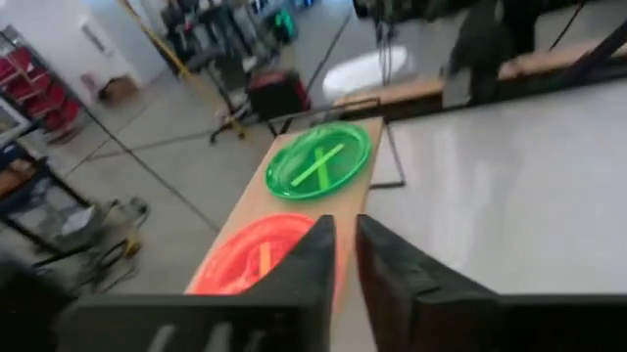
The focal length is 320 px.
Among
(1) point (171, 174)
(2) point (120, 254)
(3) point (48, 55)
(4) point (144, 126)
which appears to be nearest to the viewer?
(2) point (120, 254)

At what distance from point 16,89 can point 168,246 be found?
4.79m

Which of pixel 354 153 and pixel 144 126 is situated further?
pixel 144 126

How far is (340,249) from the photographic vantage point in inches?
13.27

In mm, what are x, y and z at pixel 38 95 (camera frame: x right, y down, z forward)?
(-4412, -1335, 4988)

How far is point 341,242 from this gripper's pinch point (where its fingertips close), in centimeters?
24.0

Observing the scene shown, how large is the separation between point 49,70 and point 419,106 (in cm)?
669.6

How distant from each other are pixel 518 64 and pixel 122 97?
6.75 m

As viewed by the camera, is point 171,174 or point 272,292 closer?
point 272,292

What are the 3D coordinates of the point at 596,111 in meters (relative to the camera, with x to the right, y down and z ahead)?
(0.474, -0.114, 0.531)

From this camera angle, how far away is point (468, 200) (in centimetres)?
50.0

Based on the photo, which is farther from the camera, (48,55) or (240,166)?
(48,55)

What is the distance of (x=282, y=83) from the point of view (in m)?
2.74

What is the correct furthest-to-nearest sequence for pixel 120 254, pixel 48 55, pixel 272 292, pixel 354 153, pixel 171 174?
pixel 48 55
pixel 171 174
pixel 120 254
pixel 354 153
pixel 272 292

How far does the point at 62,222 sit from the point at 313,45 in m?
3.40

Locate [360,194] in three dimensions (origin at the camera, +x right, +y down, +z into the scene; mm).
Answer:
(53, 18, 387)

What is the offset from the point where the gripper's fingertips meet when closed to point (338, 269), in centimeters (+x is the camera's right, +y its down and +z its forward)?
(1.3, 7.3, 21.2)

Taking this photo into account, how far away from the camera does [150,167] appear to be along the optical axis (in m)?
3.38

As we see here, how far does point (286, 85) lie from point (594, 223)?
2.57m

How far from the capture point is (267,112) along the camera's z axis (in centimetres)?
297.8

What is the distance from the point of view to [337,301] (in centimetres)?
29.6

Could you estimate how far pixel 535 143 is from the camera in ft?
1.74

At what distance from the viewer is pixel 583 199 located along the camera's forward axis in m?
0.43

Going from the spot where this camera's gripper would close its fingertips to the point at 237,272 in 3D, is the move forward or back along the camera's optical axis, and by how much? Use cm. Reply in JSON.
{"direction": "forward", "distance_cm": 26.2}

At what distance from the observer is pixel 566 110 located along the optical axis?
1.837 ft

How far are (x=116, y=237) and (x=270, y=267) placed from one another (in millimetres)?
2738

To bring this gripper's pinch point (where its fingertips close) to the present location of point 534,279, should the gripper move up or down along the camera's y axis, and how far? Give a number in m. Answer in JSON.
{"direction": "down", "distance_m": 0.102}
